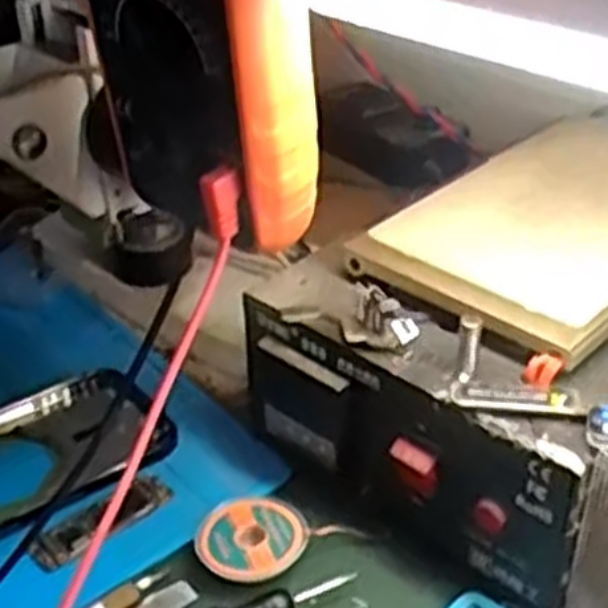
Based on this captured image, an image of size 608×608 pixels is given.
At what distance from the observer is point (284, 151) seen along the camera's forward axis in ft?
1.11

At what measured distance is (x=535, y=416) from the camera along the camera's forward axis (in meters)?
0.36

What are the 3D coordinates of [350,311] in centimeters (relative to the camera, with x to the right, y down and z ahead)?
(1.9, 0.3, 40.1)

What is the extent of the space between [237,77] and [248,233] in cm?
6.4

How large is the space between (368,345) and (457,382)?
39 mm

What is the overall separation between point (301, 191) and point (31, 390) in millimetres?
217

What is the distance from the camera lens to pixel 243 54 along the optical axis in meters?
0.31

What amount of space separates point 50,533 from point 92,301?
17.3cm

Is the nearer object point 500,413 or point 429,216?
point 500,413

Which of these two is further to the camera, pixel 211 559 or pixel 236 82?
pixel 211 559

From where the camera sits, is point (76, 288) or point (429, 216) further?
point (76, 288)

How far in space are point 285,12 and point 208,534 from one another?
0.22 meters

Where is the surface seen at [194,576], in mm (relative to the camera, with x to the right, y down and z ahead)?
(-45, 111, 413)

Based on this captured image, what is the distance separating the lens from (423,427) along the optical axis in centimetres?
38.5

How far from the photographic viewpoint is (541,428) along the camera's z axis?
0.36 m

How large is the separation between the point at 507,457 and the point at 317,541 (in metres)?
0.10

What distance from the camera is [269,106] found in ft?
1.07

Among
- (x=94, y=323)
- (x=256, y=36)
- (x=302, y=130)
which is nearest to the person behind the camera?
(x=256, y=36)

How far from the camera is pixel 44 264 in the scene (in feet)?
1.92

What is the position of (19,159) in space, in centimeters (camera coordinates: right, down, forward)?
(-12.8, -6.5, 44.7)

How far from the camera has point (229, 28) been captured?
30.5 centimetres

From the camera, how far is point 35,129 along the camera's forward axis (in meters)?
0.45

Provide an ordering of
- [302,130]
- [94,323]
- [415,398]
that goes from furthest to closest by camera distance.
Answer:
[94,323] → [415,398] → [302,130]
